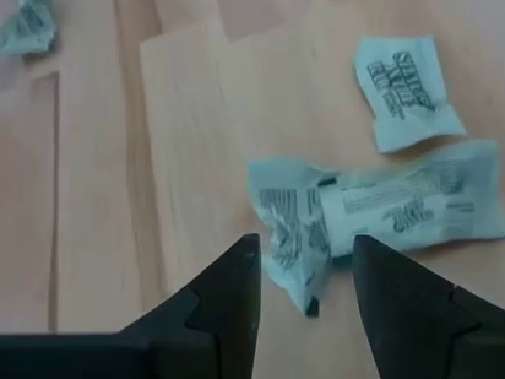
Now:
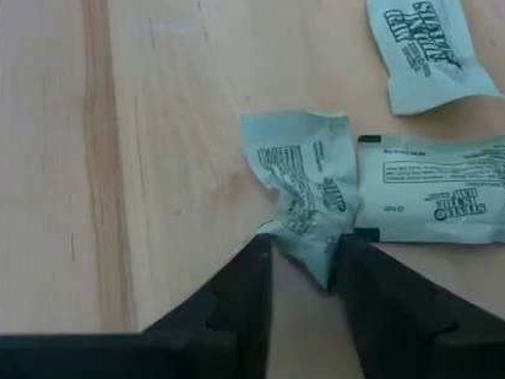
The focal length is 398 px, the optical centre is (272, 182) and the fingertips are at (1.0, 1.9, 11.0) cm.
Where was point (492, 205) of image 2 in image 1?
[437, 210]
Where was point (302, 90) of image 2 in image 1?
[302, 135]
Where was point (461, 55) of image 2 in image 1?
[435, 98]
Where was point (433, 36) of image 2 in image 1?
[409, 82]
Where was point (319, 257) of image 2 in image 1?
[300, 289]
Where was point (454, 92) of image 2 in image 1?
[425, 132]
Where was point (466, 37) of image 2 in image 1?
[439, 80]
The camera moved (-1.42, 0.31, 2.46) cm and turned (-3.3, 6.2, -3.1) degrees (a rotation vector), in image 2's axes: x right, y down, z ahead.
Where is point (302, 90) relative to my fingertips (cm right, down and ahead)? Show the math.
Same point in image 1: (302, 135)
Lens distortion: small
Corrected for the turn = (302, 135) rotated by (3.3, -6.2, 3.1) degrees = (262, 112)
Shift in x = 262 − 302 = -40 px
Pixels from centre = 262 − 272 = -10 px
Depth = (focal length × move right − pixels from centre × move ahead) ÷ shift = (398 × (-1.42) − (-10) × 2.46) ÷ (-40) = (-565.16 − (-24.6)) ÷ (-40) = -540.56 ÷ (-40) = 13.5 cm
Right of the camera = (x − centre x) × depth ÷ focal length = (302 − 272) × 13.5 ÷ 398 = 1.0 cm
Down from the camera = (y − centre y) × depth ÷ focal length = (90 − 182) × 13.5 ÷ 398 = -3.1 cm
Offset = (right, down, depth) − fingertips = (1.0, -3.1, 13.5) − (1.0, 1.9, 11.0) = (0.0, -5.0, 2.5) cm
Between the fingers? no
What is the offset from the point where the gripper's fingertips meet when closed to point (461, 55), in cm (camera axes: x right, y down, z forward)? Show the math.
Same point in image 1: (435, 98)
Lens distortion: small
Corrected for the turn = (435, 98) rotated by (3.3, -6.2, 3.1) degrees = (393, 85)
Shift in x = 393 − 461 = -68 px
Pixels from centre = 393 − 272 = 121 px
Depth = (focal length × move right − pixels from centre × move ahead) ÷ shift = (398 × (-1.42) − 121 × 2.46) ÷ (-68) = (-565.16 − 297.66) ÷ (-68) = -862.82 ÷ (-68) = 12.7 cm
Right of the camera = (x − centre x) × depth ÷ focal length = (461 − 272) × 12.7 ÷ 398 = 6.0 cm
Down from the camera = (y − centre y) × depth ÷ focal length = (55 − 182) × 12.7 ÷ 398 = -4.1 cm
Offset = (right, down, depth) − fingertips = (6.0, -4.1, 12.7) − (1.0, 1.9, 11.0) = (5.0, -6.0, 1.7) cm
Between the fingers? no
